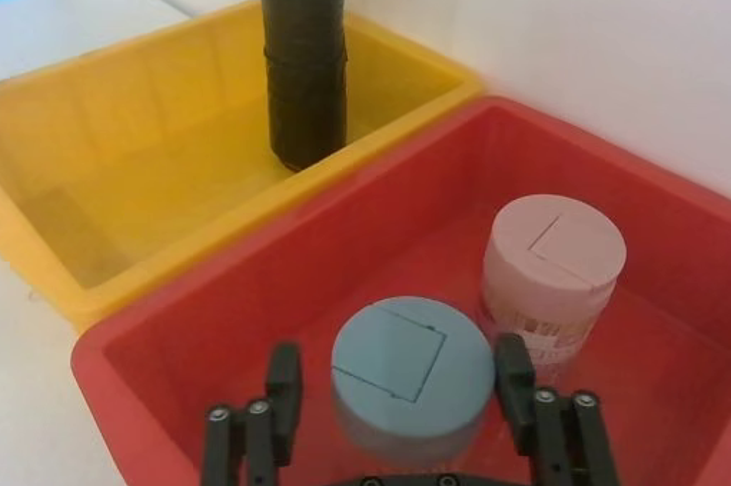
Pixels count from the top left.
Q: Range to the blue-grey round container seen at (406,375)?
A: The depth is 16.3 centimetres.
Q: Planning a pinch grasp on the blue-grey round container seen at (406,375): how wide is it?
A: roughly 4.6 centimetres
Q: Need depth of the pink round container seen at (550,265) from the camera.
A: Close to 19.8 centimetres.
